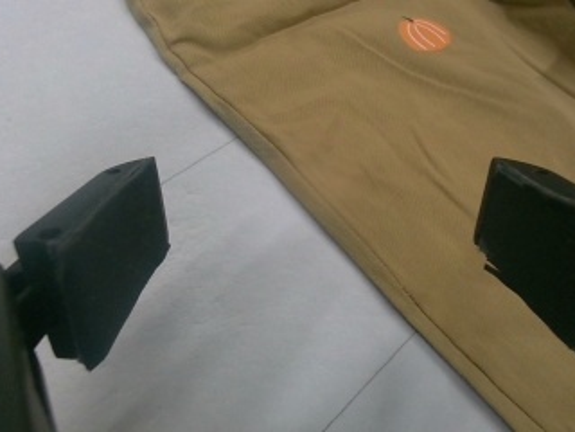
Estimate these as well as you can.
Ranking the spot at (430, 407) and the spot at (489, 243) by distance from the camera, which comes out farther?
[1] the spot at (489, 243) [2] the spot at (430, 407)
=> 2
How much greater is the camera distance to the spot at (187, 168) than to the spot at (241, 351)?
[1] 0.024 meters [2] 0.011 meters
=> 1
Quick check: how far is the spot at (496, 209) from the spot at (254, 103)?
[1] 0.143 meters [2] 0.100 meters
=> 2
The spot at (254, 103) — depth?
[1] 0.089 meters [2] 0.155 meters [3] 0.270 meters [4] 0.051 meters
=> 2
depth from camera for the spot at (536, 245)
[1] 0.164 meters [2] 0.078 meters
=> 2
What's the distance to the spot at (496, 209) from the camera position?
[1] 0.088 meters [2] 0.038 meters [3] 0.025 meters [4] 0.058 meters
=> 1
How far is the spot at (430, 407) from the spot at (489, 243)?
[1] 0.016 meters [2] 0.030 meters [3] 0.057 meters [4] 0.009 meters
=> 3
